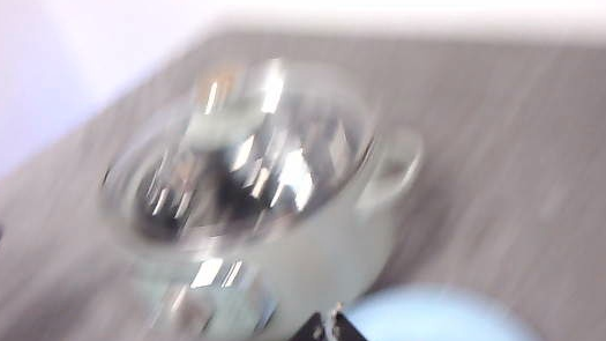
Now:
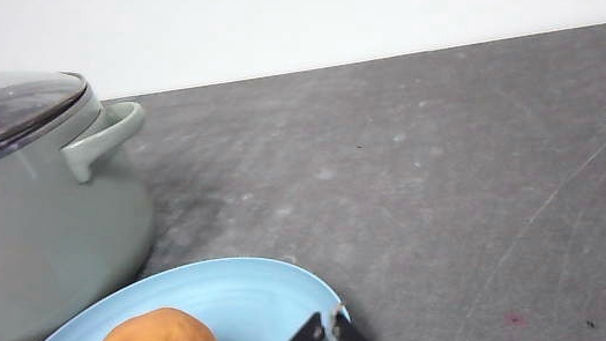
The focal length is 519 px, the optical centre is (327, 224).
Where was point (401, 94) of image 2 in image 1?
out of view
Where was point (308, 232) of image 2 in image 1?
[526, 277]
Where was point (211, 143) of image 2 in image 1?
[436, 130]
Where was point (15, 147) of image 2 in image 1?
[328, 203]
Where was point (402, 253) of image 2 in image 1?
out of view
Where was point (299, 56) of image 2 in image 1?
[537, 29]
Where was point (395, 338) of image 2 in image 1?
out of view
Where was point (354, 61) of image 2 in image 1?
[597, 46]
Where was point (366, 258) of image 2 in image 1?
[579, 327]
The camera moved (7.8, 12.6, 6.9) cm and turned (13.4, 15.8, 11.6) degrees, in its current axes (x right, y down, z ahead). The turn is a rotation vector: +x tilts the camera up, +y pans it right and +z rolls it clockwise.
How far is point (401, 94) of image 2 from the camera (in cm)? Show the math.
Same point in image 1: out of view, so can't triangulate
Estimated depth ≈ 60.7 cm
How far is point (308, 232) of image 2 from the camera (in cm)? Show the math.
Same point in image 1: (526, 277)
Lens distortion: small
Corrected for the turn = (526, 277) rotated by (-13.4, -15.8, -11.6) degrees = (398, 370)
Disparity in y = 370 - 232 = 138 px
Pixels from centre = 370 - 224 = 146 px
Depth = (focal length · move down - pixels from centre · move ahead) / disparity = (519 · 12.6 - 146 · 6.9) / 138 = (6539.4 - 1007.4) / 138 = 5532 / 138 = 40.1 cm
